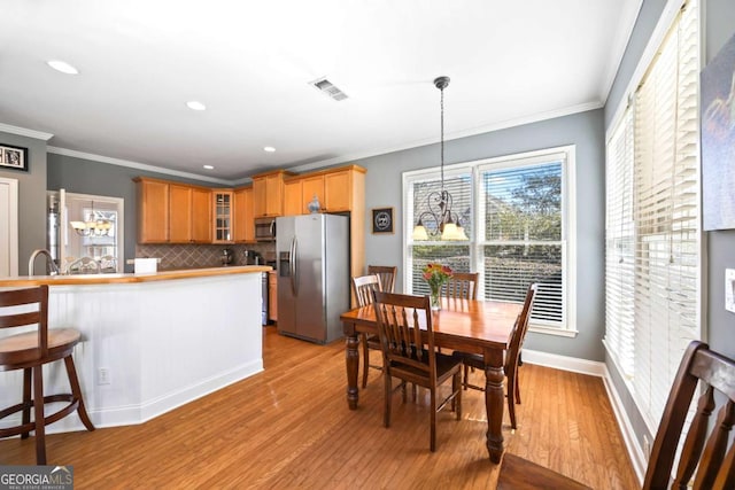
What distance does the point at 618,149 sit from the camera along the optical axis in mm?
2334

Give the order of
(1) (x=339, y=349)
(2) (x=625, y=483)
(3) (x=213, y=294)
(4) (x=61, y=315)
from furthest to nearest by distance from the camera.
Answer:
1. (1) (x=339, y=349)
2. (3) (x=213, y=294)
3. (4) (x=61, y=315)
4. (2) (x=625, y=483)

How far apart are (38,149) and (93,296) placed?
2.88m

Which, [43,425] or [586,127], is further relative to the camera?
[586,127]

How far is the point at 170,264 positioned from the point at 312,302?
9.96 feet

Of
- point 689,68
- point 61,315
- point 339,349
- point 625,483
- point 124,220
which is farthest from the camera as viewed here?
point 124,220

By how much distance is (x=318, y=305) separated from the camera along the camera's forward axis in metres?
3.99

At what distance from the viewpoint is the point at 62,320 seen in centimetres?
209

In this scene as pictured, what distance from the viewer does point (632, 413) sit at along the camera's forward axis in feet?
6.09

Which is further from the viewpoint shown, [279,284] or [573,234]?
[279,284]

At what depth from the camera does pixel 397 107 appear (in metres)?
3.01

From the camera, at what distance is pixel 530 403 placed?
244 centimetres

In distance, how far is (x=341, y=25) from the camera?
1.89 m

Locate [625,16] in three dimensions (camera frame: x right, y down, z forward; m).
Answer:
(1.55, -1.37, 1.79)

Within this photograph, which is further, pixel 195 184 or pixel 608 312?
pixel 195 184

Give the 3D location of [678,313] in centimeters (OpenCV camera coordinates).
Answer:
(130, 29, 125)

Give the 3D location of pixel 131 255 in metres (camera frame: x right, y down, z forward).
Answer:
(-3.79, 0.17, 4.79)

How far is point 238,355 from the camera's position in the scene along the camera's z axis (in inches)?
114

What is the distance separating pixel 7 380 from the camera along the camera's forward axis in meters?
2.03

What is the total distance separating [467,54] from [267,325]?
4.58 m

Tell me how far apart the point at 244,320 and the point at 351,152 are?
9.06 feet

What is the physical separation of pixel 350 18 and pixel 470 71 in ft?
3.54

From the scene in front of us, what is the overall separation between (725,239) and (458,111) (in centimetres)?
260
